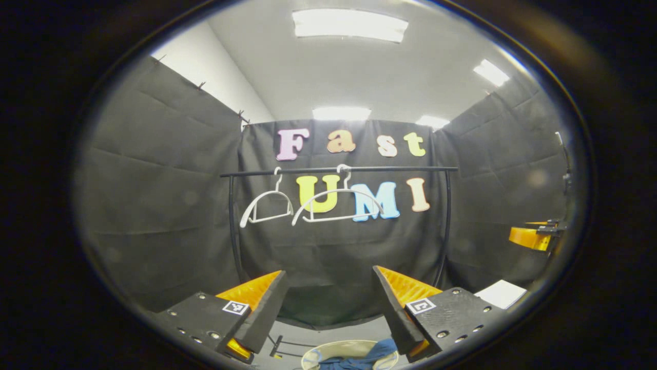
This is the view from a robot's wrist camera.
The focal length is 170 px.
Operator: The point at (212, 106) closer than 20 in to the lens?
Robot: Nope.
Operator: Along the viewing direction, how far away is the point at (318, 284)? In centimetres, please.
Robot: About 103.3 cm.
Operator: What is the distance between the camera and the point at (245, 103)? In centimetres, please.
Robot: About 195.0 cm.
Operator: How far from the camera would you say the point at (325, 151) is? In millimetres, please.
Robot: About 1313 mm.
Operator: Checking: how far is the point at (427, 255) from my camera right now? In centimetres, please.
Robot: About 109.5 cm.
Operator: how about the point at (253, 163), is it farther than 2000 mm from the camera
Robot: Nope.
